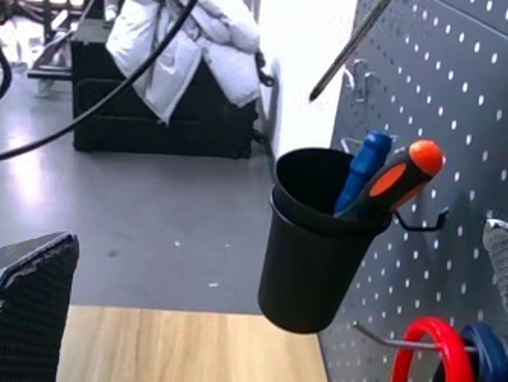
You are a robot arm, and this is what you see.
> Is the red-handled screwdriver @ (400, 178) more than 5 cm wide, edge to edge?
No
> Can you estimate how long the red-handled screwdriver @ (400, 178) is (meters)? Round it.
It's 0.06 m long.
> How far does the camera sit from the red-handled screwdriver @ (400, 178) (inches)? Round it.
Around 14 in.
